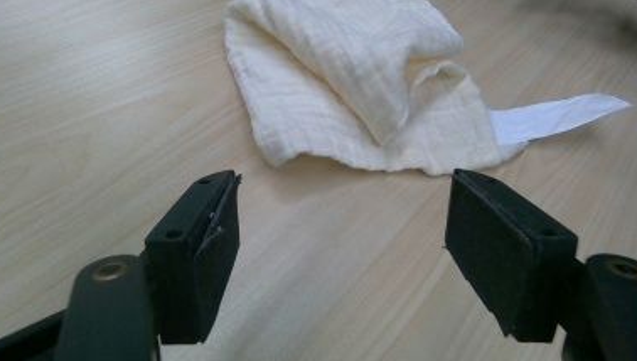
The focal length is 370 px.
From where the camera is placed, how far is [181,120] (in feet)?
0.66

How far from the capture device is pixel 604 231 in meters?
0.21

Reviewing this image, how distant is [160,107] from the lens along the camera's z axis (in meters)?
0.20

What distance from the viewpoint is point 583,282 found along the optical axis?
66mm

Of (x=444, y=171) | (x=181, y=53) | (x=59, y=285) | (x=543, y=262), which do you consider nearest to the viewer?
(x=543, y=262)

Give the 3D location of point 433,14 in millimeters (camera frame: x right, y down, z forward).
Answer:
(76, -110, 241)

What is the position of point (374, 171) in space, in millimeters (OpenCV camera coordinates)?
(31, -5, 203)

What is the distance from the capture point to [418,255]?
0.18m

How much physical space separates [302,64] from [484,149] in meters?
0.12

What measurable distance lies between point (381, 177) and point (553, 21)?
0.918ft

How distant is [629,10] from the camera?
0.39 m

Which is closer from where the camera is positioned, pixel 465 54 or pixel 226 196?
pixel 226 196

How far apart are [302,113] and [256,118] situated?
0.081 ft

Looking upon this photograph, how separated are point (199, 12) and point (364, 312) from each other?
23.4 centimetres

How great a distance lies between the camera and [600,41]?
33.8 centimetres

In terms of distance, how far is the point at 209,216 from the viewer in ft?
0.26

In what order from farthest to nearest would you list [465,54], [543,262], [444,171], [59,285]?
[465,54], [444,171], [59,285], [543,262]

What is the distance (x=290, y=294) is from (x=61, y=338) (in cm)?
11.3

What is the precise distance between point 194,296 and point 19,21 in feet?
0.86

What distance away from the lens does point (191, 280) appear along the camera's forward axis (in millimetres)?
68

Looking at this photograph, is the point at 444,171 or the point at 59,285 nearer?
the point at 59,285

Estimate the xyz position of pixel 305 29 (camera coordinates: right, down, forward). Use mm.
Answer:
(-7, -85, 204)

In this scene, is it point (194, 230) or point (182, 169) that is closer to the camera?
point (194, 230)
